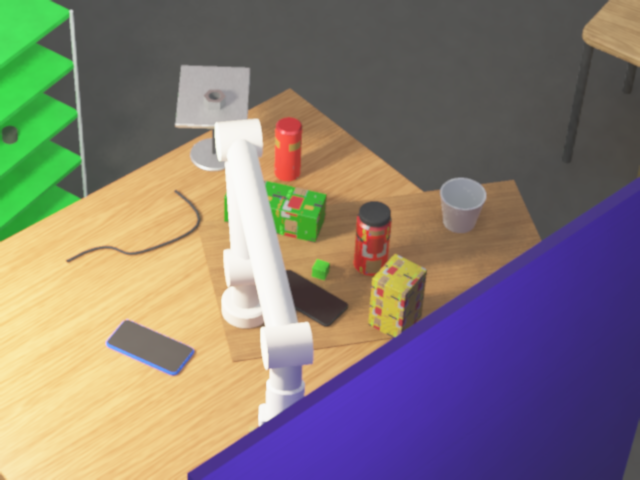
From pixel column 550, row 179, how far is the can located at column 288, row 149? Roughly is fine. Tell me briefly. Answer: Estimated: 5 ft.
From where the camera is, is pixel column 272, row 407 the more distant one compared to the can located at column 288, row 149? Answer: No
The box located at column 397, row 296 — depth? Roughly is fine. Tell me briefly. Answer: Somewhere near 10 ft.
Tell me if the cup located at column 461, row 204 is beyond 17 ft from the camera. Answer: No
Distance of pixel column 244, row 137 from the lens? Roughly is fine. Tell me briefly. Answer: Estimated at 10 ft.
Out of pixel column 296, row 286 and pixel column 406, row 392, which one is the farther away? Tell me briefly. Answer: pixel column 296, row 286
